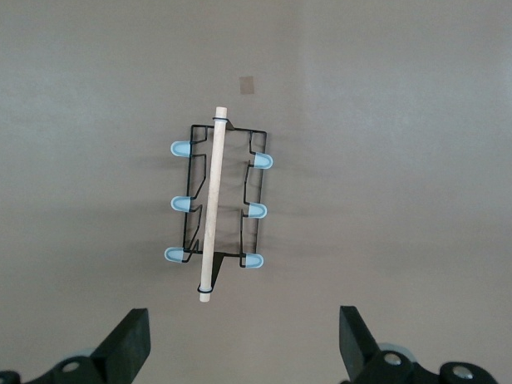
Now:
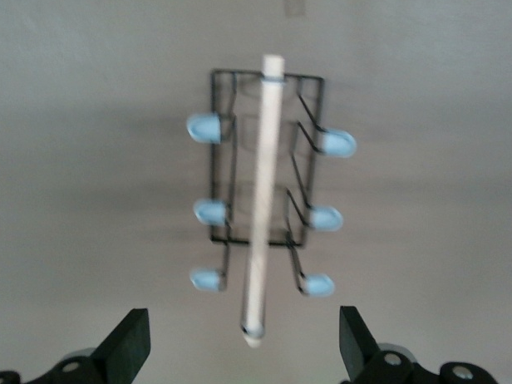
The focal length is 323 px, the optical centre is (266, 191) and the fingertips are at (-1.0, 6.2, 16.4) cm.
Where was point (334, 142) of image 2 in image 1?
[260, 159]
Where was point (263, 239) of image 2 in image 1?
[212, 216]
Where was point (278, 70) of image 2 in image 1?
[223, 113]
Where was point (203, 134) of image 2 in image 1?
[179, 151]
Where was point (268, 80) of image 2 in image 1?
[217, 118]
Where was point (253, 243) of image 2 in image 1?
[206, 219]
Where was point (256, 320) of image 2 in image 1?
[206, 279]
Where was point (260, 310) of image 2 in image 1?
[209, 271]
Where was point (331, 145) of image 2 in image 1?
[258, 161]
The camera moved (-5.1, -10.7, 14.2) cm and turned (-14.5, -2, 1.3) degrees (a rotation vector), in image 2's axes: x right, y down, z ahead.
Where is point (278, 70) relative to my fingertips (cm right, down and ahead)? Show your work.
In image 1: (223, 113)
Lens distortion: small
With the camera's turn undone = (223, 113) rotated by (14.5, 2, -1.3) degrees = (228, 20)
Parallax in x = 228 − 278 = -50 px
Pixels from centre = 228 − 266 = -38 px
Depth = (focal length × move right − pixels from centre × move ahead) ÷ parallax = (323 × (-5.1) − (-38) × 14.2) ÷ (-50) = (-1647.3 − (-539.6)) ÷ (-50) = -1107.7 ÷ (-50) = 22.2 cm
Right of the camera = (x − centre x) × depth ÷ focal length = (278 − 266) × 22.2 ÷ 323 = 0.8 cm
Down from the camera = (y − centre y) × depth ÷ focal length = (70 − 191) × 22.2 ÷ 323 = -8.3 cm
Offset = (right, down, depth) − fingertips = (0.8, -8.3, 22.2) − (-1.0, 6.2, 16.4) = (1.8, -14.5, 5.8) cm
Between the fingers? no
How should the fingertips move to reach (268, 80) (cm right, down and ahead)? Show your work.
In image 1: (217, 118)
Lens distortion: small
With the camera's turn undone = (217, 118) rotated by (14.5, 2, -1.3) degrees = (222, 27)
Parallax in y = 27 − 80 = -53 px
Pixels from centre = 27 − 191 = -164 px
Depth = (focal length × move down − pixels from centre × move ahead) ÷ parallax = (323 × (-10.7) − (-164) × 14.2) ÷ (-53) = (-3456.1 − (-2328.8)) ÷ (-53) = -1127.3 ÷ (-53) = 21.3 cm
Right of the camera = (x − centre x) × depth ÷ focal length = (268 − 266) × 21.3 ÷ 323 = 0.1 cm
Down from the camera = (y − centre y) × depth ÷ focal length = (80 − 191) × 21.3 ÷ 323 = -7.3 cm
Offset = (right, down, depth) − fingertips = (0.1, -7.3, 21.3) − (-1.0, 6.2, 16.4) = (1.1, -13.5, 4.9) cm
Between the fingers? no
